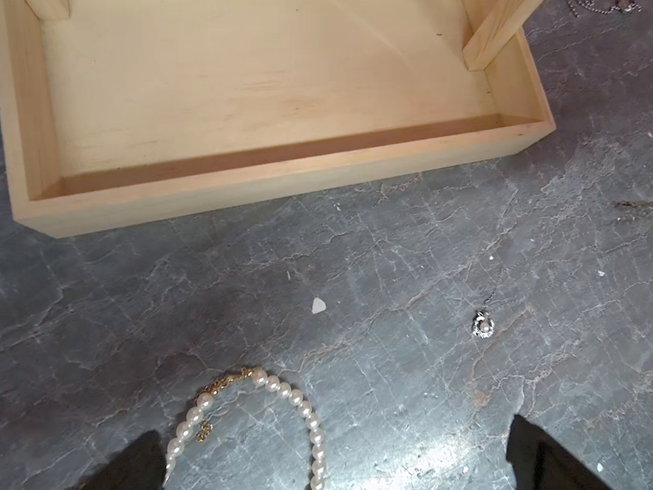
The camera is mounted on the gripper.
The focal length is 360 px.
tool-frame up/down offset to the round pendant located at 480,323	down: 63 millimetres
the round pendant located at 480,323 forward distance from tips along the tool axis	127 millimetres
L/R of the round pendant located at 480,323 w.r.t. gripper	right
